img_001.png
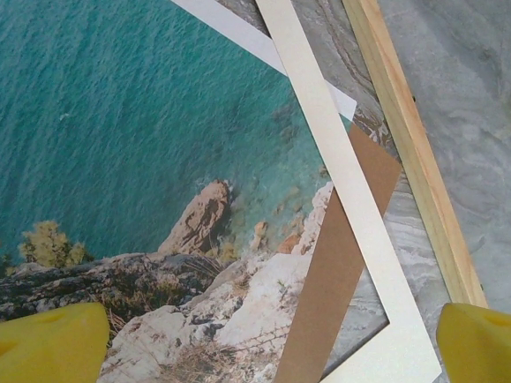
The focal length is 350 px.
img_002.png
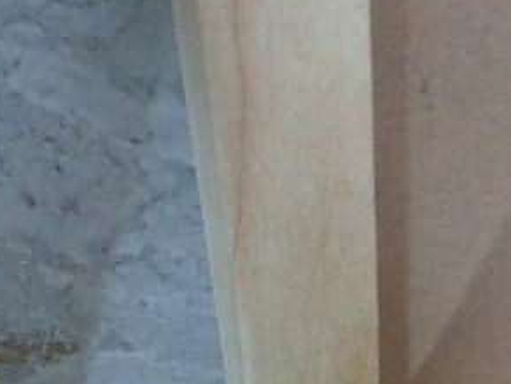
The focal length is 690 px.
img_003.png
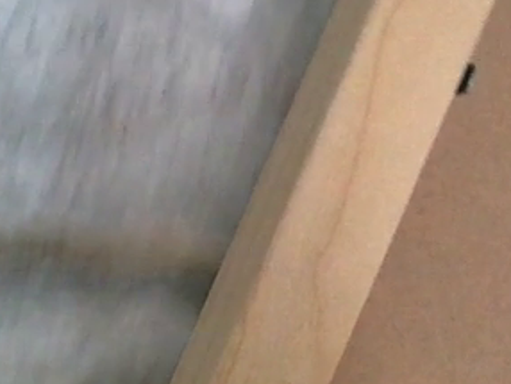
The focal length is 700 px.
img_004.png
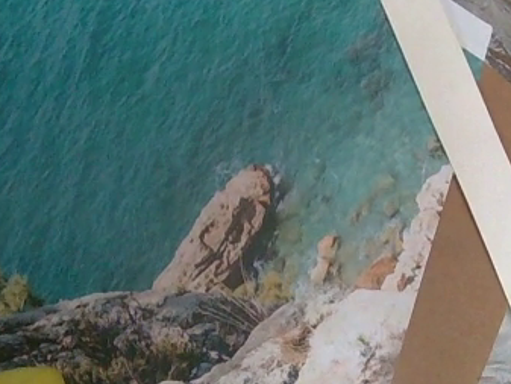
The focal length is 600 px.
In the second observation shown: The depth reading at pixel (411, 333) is 0.092 meters.
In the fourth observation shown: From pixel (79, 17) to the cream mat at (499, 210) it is 0.148 meters.
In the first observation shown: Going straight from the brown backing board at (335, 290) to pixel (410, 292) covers 0.060 meters.
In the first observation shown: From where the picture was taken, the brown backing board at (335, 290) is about 0.193 meters away.
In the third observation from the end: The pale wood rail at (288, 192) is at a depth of 0.074 meters.
